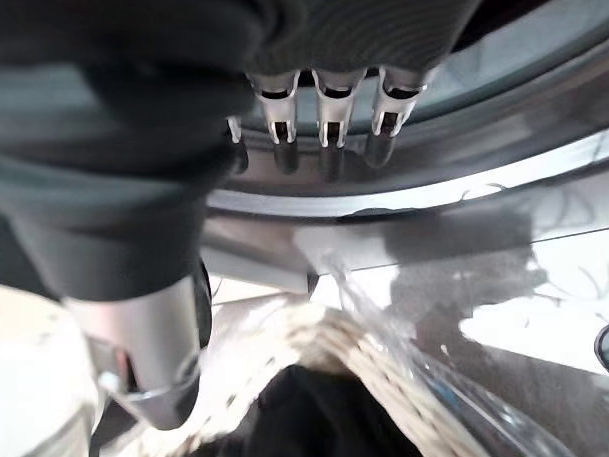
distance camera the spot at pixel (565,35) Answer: That's 0.154 meters.
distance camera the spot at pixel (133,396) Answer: That's 0.074 meters.
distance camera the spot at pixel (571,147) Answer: That's 0.182 meters.
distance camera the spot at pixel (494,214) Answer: That's 0.233 meters.
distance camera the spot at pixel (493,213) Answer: That's 0.233 meters.
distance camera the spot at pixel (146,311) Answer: That's 0.067 meters.
